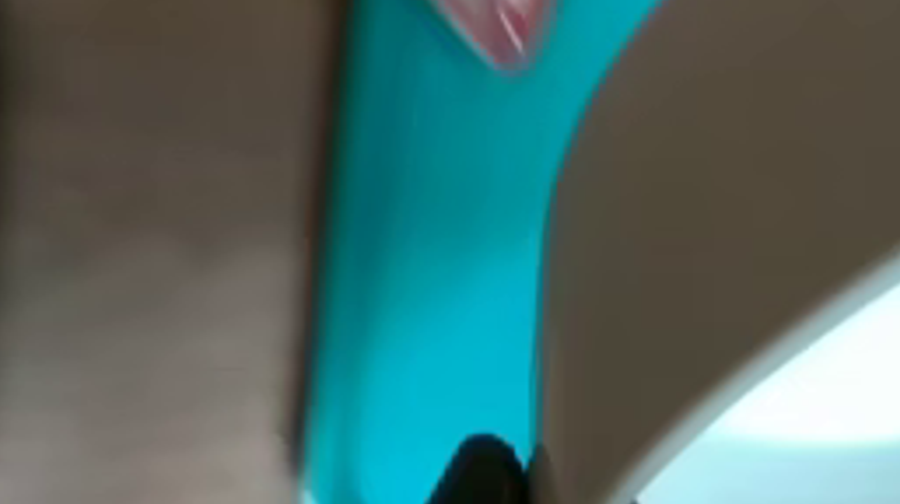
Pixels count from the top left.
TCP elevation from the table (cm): 19.6
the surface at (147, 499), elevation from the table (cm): 0.0
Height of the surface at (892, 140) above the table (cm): 22.1
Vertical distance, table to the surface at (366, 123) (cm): 1.5
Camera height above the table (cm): 27.7
